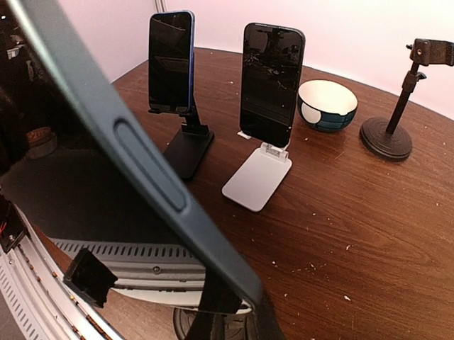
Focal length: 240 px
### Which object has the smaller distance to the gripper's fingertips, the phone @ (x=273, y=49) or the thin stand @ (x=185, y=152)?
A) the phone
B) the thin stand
A) the phone

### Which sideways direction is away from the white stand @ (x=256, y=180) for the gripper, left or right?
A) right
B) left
B) left

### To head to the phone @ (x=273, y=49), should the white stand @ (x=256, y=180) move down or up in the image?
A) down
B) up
B) up

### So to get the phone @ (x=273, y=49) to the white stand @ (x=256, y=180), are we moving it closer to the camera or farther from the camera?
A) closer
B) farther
B) farther

